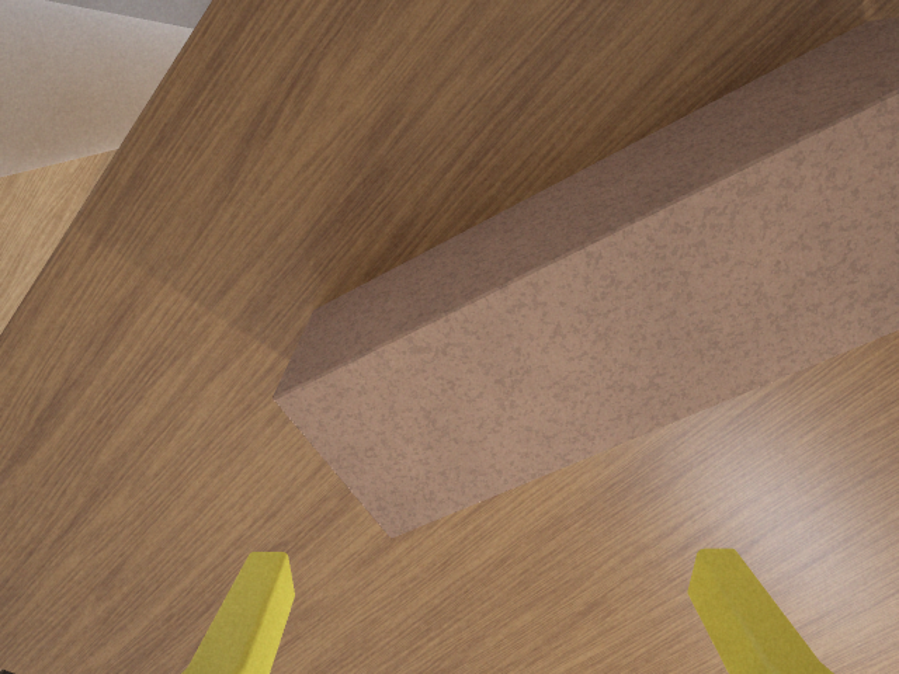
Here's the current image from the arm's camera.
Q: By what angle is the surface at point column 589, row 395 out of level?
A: Approx. 0°.
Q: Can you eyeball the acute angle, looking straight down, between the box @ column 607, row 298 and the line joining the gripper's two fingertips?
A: Approx. 27°.
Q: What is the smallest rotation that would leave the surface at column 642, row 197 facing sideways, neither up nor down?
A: Approx. 0°.
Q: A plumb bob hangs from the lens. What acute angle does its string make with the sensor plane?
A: Approx. 62°.
